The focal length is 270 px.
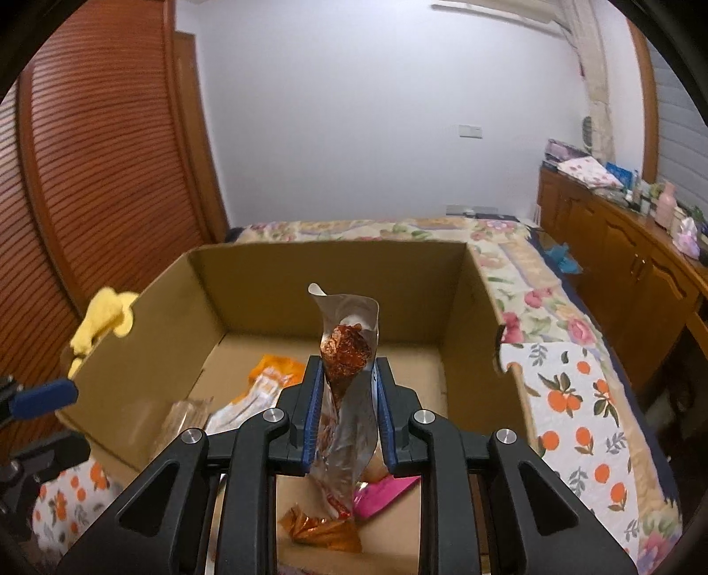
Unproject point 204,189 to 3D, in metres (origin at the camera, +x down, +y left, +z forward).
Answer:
(-0.495, 0.675, 1.099)

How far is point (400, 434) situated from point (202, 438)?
59 mm

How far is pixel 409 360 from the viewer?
0.920ft

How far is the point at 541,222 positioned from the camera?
5.404ft

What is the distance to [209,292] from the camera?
1.018 ft

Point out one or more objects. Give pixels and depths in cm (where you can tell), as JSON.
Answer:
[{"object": "yellow plush toy", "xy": [104, 318]}, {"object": "slatted wardrobe", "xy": [97, 177]}, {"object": "pink packet", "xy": [385, 491], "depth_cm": 15.4}, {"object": "orange-and-white packet", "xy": [270, 376], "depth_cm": 26.2}, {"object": "clear cracker pack", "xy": [186, 415]}, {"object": "open cardboard box", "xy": [327, 270], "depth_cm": 26.5}]

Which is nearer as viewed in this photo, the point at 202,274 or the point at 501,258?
the point at 202,274

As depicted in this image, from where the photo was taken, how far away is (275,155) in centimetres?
180.4

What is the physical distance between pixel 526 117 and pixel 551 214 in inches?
28.74

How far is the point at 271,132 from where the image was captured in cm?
169.2

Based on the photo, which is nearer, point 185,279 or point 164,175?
point 185,279

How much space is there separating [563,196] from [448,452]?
1.986 metres

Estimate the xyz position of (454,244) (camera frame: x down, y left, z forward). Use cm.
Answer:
(-4.4, -9.6, 22.6)

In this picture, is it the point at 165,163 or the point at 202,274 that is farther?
the point at 165,163

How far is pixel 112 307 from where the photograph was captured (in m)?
0.469

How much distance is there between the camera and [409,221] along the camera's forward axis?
126.1cm

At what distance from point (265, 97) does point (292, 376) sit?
6.634 feet

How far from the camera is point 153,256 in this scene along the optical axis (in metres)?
0.823
